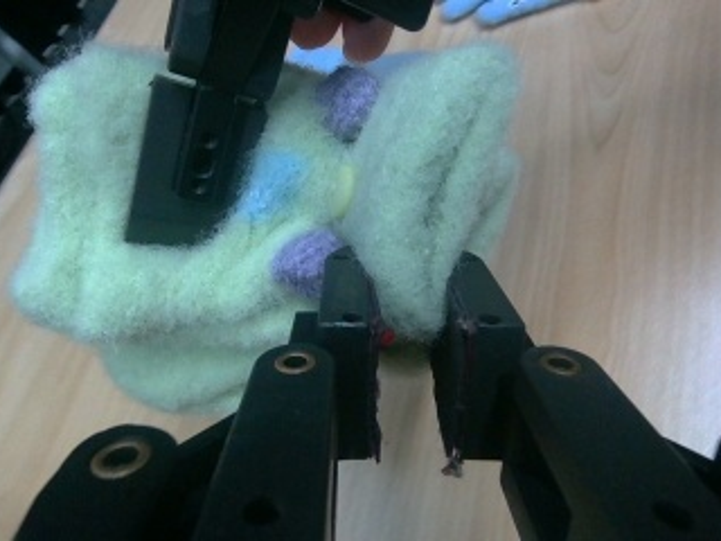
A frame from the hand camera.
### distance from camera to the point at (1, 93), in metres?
Around 1.485 m.

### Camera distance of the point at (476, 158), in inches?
Around 3.5 in.

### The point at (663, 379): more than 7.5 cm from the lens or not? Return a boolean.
true

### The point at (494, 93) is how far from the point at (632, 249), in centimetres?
That's roughly 15.2 cm.

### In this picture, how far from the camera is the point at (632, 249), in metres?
It's roughly 0.207 m from the lens.

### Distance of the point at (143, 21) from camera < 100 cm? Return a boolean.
true

